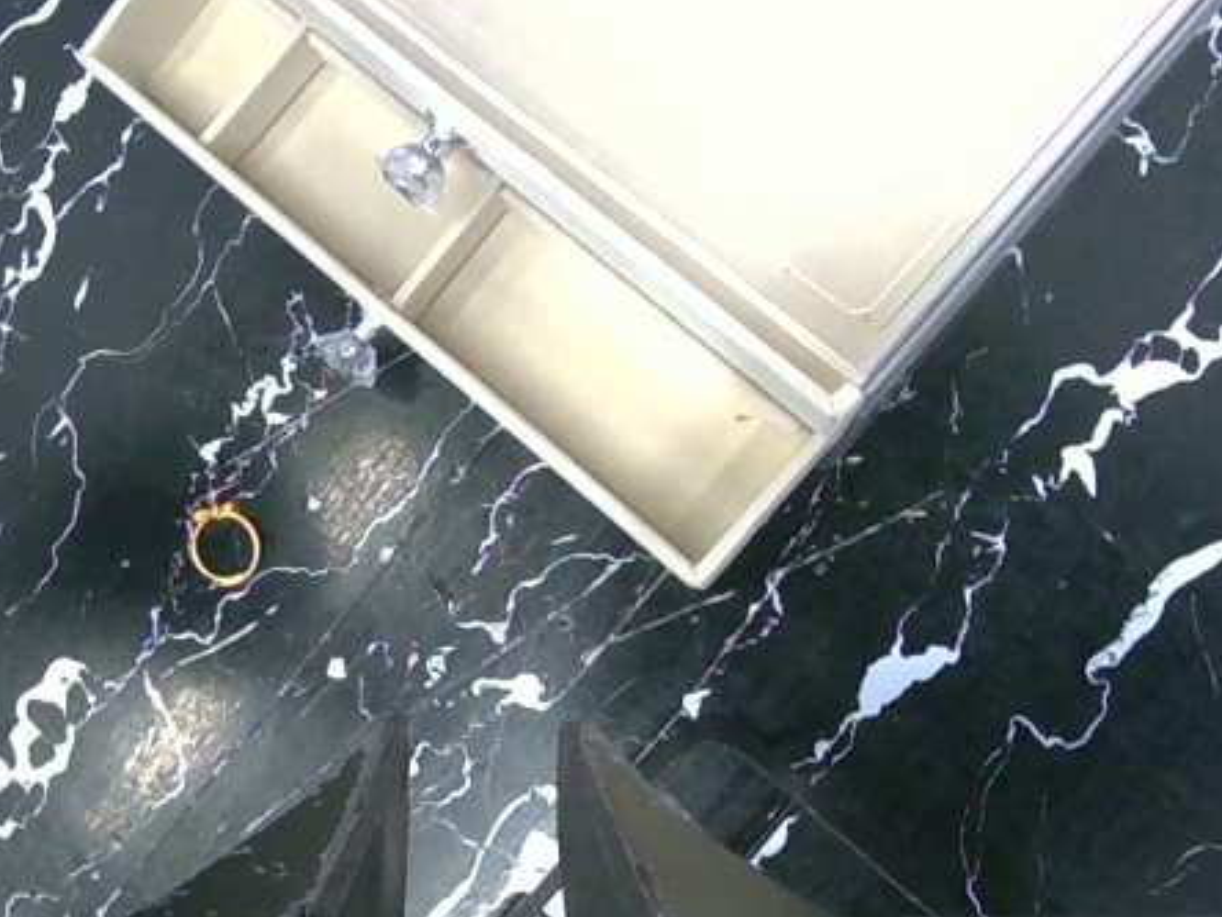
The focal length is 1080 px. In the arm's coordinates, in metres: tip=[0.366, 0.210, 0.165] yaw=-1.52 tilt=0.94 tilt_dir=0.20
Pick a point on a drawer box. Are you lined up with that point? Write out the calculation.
Drawer box: at (711, 224)
Spot straight below the gripper: (601, 698)
Offset right in the image: about 0.033 m
Offset up in the image: about 0.104 m
Image right, in the arm's axes = (cos(yaw), sin(yaw)) = (cos(-1.52), sin(-1.52)) = (0.051, -0.999)
Image up, in the arm's axes = (-sin(yaw), cos(yaw)) = (0.999, 0.051)
Move = offset right * image right + offset up * image up = 0.033 * (0.051, -0.999) + 0.104 * (0.999, 0.051) = (0.106, -0.028) m
New position = tip + move = (0.366, 0.210) + (0.106, -0.028) = (0.472, 0.182) m
Distance to move = sqrt(0.106^2 + (-0.028)^2) = 0.110 m
Lined up (within 0.02 m)? 0.110 >= 0.02, so no
